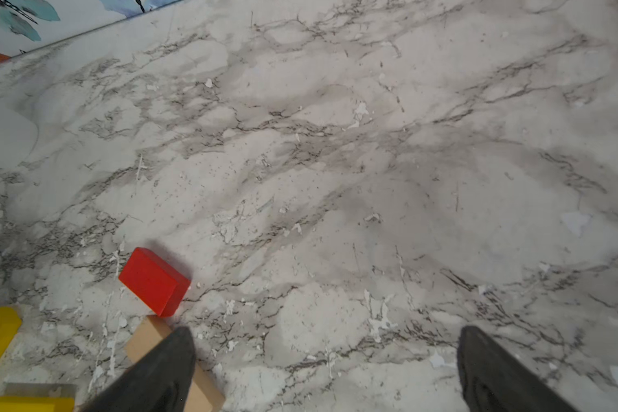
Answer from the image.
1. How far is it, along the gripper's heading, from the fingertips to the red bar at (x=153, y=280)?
4.4 in
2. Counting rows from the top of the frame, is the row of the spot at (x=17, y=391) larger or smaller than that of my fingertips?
larger
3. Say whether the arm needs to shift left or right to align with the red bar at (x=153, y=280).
left
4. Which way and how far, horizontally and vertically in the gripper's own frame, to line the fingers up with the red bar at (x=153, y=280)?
left by 5.5 in; down by 3.1 in
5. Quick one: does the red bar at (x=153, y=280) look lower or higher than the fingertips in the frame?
higher
